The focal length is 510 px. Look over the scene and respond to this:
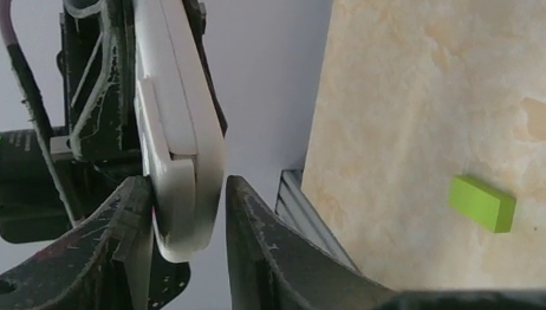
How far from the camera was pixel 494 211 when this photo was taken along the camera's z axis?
0.384 metres

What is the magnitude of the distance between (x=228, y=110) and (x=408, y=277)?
32.5cm

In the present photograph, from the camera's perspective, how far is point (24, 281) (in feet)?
0.232

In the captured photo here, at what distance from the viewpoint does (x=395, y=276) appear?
0.522 meters

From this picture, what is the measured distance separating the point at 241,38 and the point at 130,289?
59.0cm

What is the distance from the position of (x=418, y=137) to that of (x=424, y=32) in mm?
93

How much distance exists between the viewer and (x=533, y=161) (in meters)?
0.366

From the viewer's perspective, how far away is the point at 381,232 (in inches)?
21.33

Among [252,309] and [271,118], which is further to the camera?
[271,118]

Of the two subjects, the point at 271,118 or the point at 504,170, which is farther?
the point at 271,118

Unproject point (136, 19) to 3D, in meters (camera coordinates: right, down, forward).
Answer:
(-0.042, -0.042, 0.152)

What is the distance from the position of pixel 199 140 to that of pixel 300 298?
68 mm

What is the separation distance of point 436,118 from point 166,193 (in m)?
0.367

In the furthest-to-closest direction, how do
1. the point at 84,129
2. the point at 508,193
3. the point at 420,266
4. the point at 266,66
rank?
the point at 266,66 > the point at 420,266 > the point at 508,193 > the point at 84,129

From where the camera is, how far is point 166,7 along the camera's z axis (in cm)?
15.2

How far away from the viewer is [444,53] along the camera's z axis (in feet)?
1.447

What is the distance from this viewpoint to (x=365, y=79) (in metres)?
0.558

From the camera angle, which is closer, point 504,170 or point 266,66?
point 504,170

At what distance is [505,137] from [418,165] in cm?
10.1

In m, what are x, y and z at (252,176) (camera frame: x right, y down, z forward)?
(-0.033, 0.031, 0.769)

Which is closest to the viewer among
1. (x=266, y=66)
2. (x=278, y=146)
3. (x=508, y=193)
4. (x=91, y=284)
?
(x=91, y=284)

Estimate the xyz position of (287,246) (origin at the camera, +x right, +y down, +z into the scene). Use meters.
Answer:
(0.002, 0.016, 0.094)

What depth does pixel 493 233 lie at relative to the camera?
1.319ft
